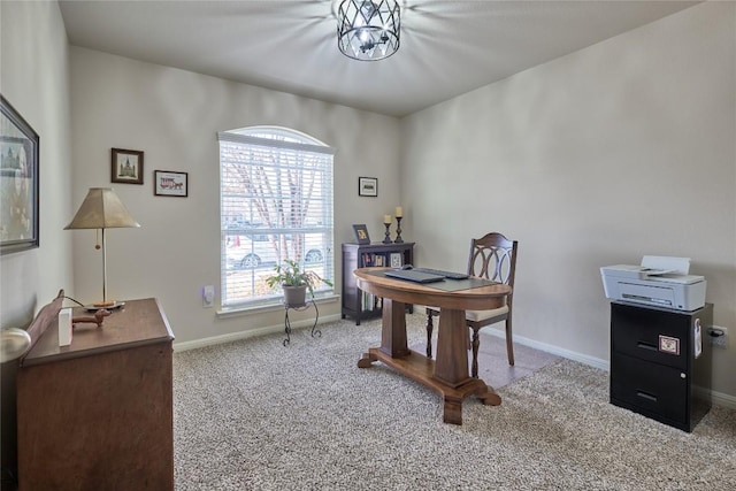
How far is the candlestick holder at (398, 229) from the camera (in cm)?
434.8
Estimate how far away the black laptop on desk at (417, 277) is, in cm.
236.6
